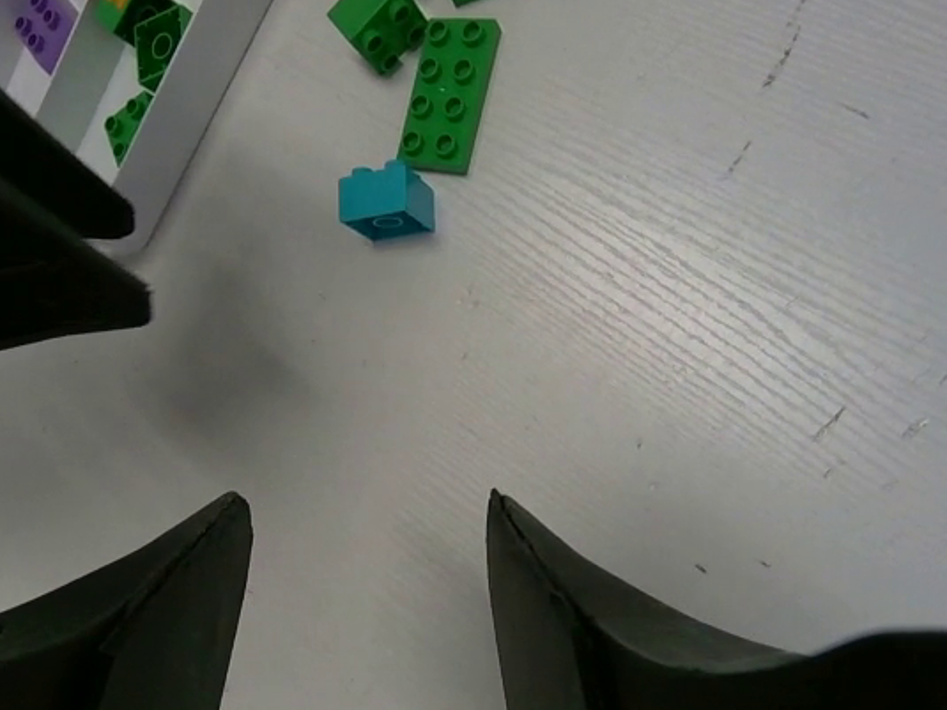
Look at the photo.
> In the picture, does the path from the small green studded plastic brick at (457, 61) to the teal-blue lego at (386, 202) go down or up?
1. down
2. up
1
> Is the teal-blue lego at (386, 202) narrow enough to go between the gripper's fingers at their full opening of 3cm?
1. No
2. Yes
1
